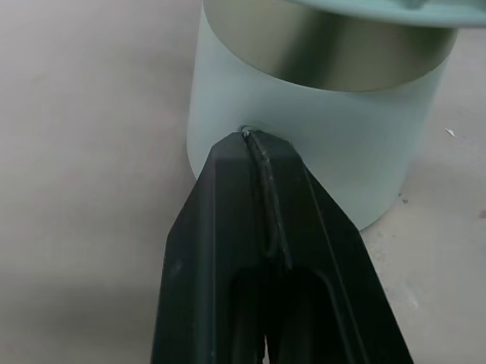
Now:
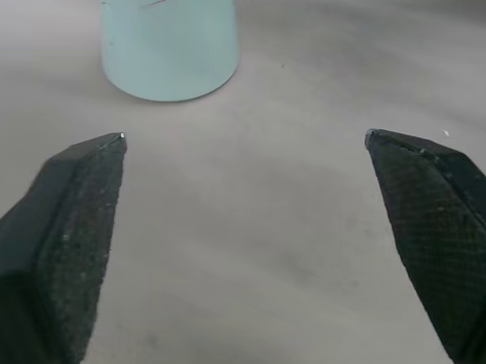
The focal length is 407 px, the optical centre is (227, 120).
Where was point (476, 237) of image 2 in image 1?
on the gripper
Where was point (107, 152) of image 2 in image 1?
on the gripper
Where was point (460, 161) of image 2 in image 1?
on the gripper
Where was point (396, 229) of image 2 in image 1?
on the gripper
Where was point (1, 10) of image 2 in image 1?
out of view
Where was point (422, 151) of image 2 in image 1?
on the gripper
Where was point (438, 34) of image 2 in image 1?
hidden
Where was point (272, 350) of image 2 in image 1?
out of view
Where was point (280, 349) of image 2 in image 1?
out of view
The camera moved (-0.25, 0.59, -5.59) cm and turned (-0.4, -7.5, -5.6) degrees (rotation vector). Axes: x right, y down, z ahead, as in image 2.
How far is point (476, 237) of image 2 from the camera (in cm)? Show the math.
Same point in image 1: it moves with the camera, so can't triangulate
Depth by eye ≈ 6.3 cm
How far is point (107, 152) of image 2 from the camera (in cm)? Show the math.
Same point in image 1: it moves with the camera, so can't triangulate
Depth by eye ≈ 8.6 cm
